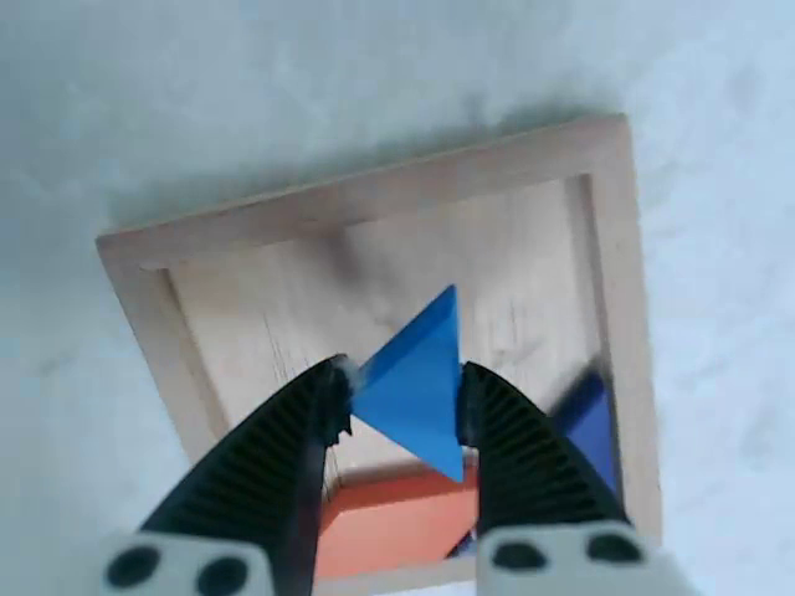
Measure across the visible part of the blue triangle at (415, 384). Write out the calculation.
Actual size ≈ 2.0 cm
Endpoints: (363, 386), (459, 383)
Size in the image = sqrt((459 - 363)^2 + (386 - 383)^2) = 96 px
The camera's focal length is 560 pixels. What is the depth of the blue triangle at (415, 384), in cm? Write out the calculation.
Distance from the camera = focal length * actual size / size in the image = 560 * 2.0 / 96 = 11.7 cm
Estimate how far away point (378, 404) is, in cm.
11.6
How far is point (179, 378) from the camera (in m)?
0.142
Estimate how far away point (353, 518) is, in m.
0.151
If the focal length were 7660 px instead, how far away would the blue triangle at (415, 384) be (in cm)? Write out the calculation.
Distance from the camera = focal length * actual size / size in the image = 7660 * 2.0 / 96 = 159.6 cm
